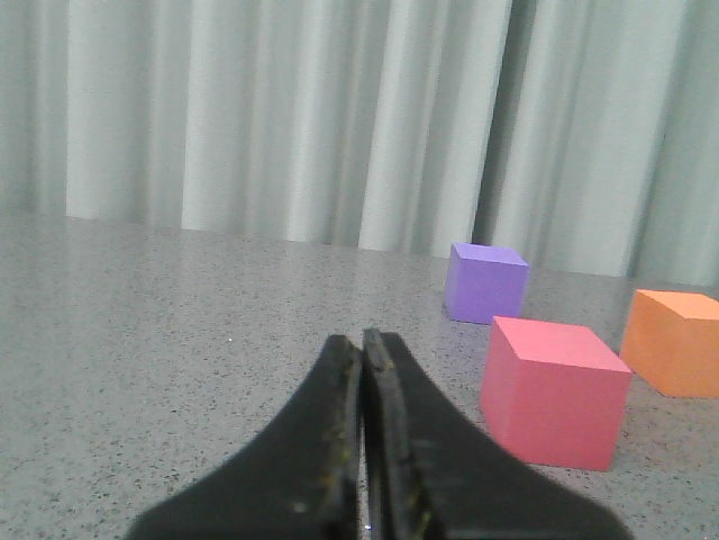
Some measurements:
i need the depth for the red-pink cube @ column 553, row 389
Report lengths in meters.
Roughly 0.295 m
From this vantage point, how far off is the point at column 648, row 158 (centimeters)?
Roughly 69.4 cm
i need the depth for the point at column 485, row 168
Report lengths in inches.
Roughly 28.7 in
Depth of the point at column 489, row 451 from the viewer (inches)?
Roughly 2.9 in
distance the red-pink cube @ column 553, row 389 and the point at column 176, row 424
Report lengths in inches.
Roughly 8.0 in
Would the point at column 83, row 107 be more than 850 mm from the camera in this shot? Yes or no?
No
